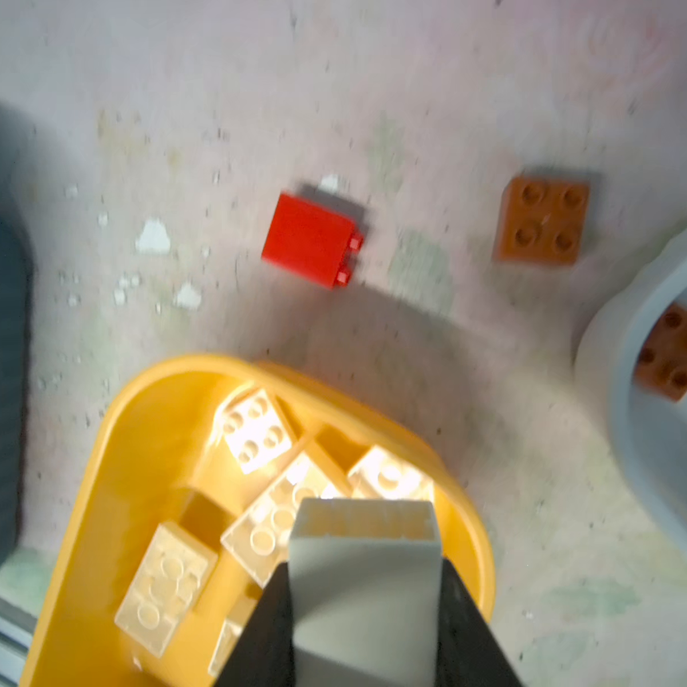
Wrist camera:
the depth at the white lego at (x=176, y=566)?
20.7 cm
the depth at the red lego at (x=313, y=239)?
18.2 cm
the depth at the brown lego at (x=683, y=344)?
16.0 cm
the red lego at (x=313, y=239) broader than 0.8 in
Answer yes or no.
yes
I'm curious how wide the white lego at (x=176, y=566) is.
3.4 cm
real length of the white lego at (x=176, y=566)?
6.5 cm
